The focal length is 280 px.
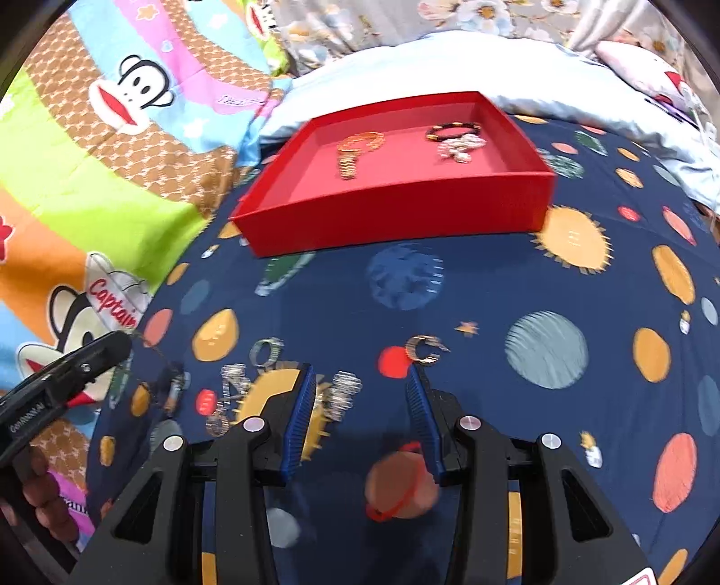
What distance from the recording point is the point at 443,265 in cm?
17.8

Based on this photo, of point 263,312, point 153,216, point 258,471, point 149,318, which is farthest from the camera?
point 153,216

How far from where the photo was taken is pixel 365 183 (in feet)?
0.864

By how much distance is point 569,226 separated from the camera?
16.5 centimetres

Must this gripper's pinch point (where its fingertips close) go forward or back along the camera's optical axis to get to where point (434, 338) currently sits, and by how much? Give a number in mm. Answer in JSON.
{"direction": "forward", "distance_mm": 24}

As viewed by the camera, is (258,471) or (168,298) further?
(168,298)

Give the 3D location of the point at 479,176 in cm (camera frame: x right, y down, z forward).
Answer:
(7.1, -7.5, 14.4)

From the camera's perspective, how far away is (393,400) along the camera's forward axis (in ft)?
0.460

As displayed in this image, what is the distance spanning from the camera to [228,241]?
0.283 metres

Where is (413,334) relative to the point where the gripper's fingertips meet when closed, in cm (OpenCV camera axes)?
(2.9, -1.8, 2.9)

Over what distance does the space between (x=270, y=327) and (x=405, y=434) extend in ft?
0.387

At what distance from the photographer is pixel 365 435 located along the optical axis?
0.437 ft

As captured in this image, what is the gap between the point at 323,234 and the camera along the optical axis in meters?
0.208

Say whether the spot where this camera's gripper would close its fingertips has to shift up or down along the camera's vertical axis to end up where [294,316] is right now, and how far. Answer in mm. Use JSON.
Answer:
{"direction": "up", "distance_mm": 27}

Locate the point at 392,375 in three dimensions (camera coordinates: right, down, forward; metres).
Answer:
(0.017, 0.040, 0.149)

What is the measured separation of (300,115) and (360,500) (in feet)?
1.703

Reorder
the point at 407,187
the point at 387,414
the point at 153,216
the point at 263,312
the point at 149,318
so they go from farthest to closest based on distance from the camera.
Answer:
the point at 153,216
the point at 149,318
the point at 263,312
the point at 407,187
the point at 387,414

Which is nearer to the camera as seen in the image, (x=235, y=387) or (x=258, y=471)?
(x=258, y=471)

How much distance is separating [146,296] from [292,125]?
1.151 feet

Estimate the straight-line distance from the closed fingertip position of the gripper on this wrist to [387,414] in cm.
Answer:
2.6

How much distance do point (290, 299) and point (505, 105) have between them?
0.392 m

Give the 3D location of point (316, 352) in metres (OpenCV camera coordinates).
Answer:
(-0.028, 0.031, 0.170)

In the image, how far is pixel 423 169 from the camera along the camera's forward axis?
25.3cm

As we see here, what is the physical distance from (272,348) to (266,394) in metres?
0.033

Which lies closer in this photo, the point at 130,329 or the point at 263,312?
the point at 263,312

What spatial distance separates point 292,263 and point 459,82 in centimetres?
41.6

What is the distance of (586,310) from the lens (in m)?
0.129
